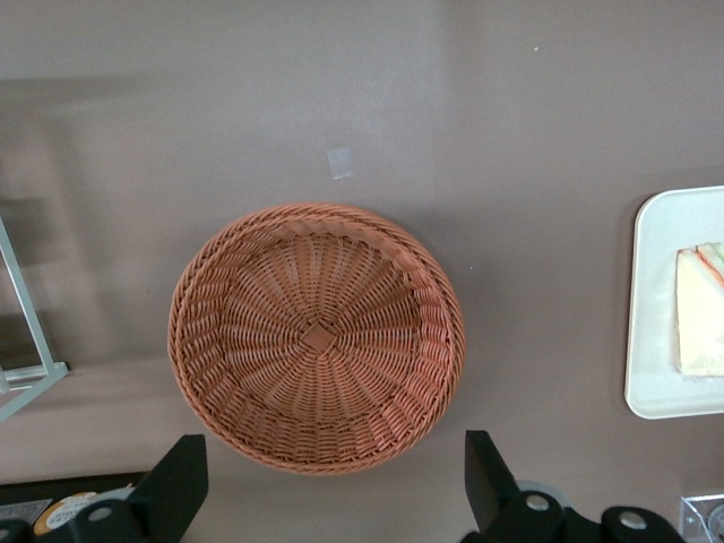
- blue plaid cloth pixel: Can't see any blue plaid cloth
